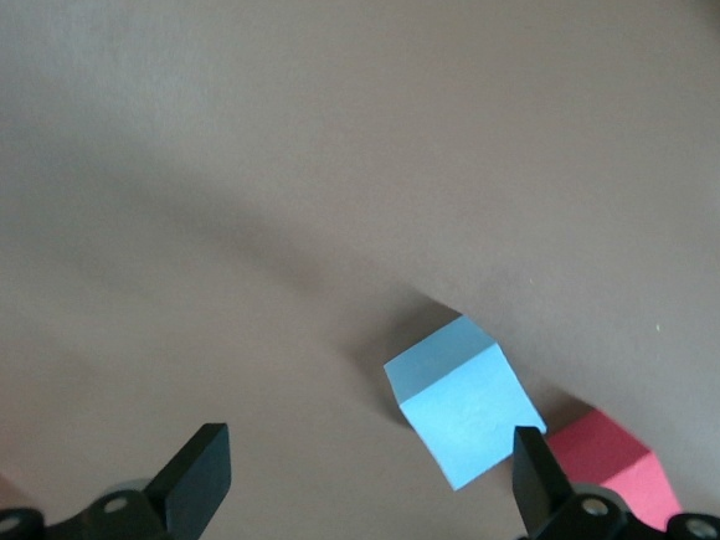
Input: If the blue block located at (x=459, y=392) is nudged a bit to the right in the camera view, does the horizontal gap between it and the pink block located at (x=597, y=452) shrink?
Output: yes
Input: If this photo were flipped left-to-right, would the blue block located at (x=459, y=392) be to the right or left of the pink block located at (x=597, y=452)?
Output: right
